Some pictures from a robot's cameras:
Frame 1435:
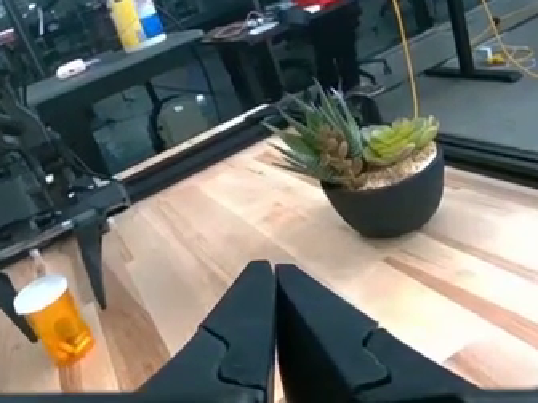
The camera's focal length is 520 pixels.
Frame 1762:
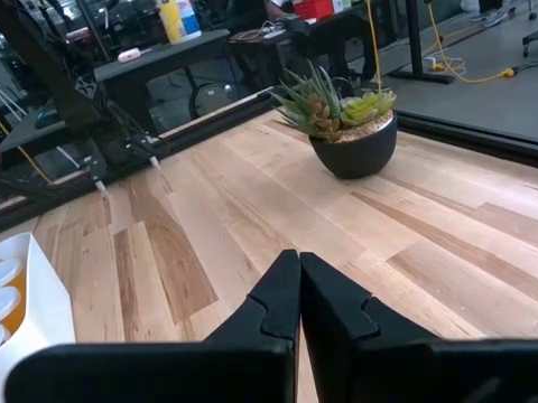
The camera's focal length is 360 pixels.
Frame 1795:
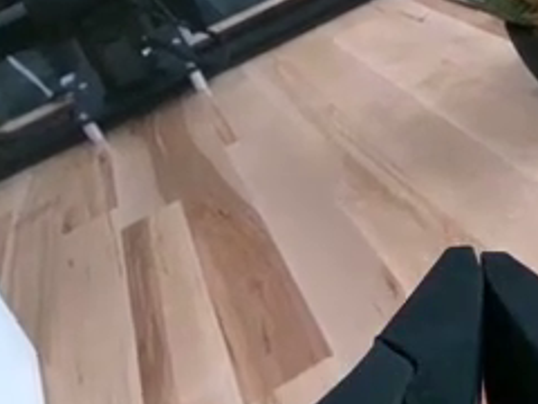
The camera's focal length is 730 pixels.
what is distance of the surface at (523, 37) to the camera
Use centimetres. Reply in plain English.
The surface at (523, 37) lies at roughly 38.5 centimeters from the camera.
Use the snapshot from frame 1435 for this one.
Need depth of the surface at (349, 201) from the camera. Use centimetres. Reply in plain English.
The camera depth at the surface at (349, 201) is 42.4 centimeters.
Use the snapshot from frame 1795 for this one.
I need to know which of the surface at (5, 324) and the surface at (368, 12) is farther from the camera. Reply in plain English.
Of the surface at (5, 324) and the surface at (368, 12), the one with the larger depth is the surface at (368, 12).
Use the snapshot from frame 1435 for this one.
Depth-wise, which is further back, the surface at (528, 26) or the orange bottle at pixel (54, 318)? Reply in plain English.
Comparing the surface at (528, 26) with the orange bottle at pixel (54, 318), the object at greater depth is the surface at (528, 26).
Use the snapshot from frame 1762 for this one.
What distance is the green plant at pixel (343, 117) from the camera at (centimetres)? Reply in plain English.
Measured from the camera, the green plant at pixel (343, 117) is 40.7 centimeters away.
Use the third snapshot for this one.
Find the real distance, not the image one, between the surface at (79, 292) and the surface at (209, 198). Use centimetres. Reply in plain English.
The real-world distance between the surface at (79, 292) and the surface at (209, 198) is approximately 10.1 centimeters.
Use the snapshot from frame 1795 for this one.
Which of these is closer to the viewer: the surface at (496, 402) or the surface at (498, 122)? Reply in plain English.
Between the surface at (498, 122) and the surface at (496, 402), the nearer to the camera turns out to be the surface at (496, 402).
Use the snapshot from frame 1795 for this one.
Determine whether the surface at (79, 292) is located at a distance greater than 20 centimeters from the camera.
yes
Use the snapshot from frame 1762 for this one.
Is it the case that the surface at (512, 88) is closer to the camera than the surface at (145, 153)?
no
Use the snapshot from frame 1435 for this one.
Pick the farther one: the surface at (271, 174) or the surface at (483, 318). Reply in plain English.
Comparing how far the surface at (271, 174) and the surface at (483, 318) are from the camera, the farther is the surface at (271, 174).
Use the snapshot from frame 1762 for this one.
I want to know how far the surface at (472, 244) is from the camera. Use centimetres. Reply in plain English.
Seen from the camera, the surface at (472, 244) lies at a depth of 28.8 centimeters.
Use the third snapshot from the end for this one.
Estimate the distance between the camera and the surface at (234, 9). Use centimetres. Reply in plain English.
The distance from the camera to the surface at (234, 9) is 338.9 centimeters.
